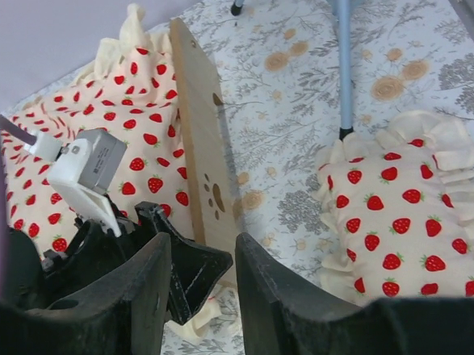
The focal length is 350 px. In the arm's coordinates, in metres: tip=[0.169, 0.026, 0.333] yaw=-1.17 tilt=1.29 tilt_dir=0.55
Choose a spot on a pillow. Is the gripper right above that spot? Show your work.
Pillow: pixel (428, 246)
Going straight down, the gripper lands at: (328, 301)
Error right in the image ~ 0.110 m
Error up in the image ~ 0.044 m
Image right, in the arm's axes = (cos(yaw), sin(yaw)) = (cos(-1.17), sin(-1.17)) = (0.390, -0.921)
Image up, in the arm's axes = (-sin(yaw), cos(yaw)) = (0.921, 0.390)
Move = error right * image right + error up * image up = 0.110 * (0.390, -0.921) + 0.044 * (0.921, 0.390) = (0.083, -0.084) m
New position = tip + move = (0.169, 0.026) + (0.083, -0.084) = (0.252, -0.058) m
Length of the move = sqrt(0.083**2 + (-0.084)**2) = 0.118 m
Lined up (within 0.02 m)? 0.118 >= 0.02, so no
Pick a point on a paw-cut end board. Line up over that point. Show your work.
Paw-cut end board: pixel (214, 223)
Going straight down, the gripper lands at: (328, 301)
Error right in the image ~ -0.095 m
Error up in the image ~ 0.078 m
Image right, in the arm's axes = (cos(yaw), sin(yaw)) = (cos(-1.17), sin(-1.17)) = (0.390, -0.921)
Image up, in the arm's axes = (-sin(yaw), cos(yaw)) = (0.921, 0.390)
Move = error right * image right + error up * image up = -0.095 * (0.390, -0.921) + 0.078 * (0.921, 0.390) = (0.035, 0.118) m
New position = tip + move = (0.169, 0.026) + (0.035, 0.118) = (0.204, 0.144) m
Length of the move = sqrt(0.035**2 + 0.118**2) = 0.123 m
Lined up before the move (within 0.02 m)? 0.123 >= 0.02, so no
